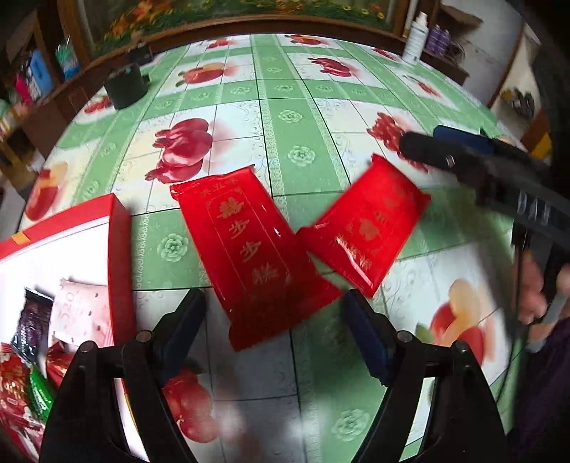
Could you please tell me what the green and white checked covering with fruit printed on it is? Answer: A tablecloth.
200mm — is the longer packet located at (249, 256) closer than that to the camera? Answer: yes
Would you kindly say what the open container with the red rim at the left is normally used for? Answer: It is normally used for holding or storing items.
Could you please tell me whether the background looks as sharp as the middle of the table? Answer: No, the background looks blurrier than the middle of the table.
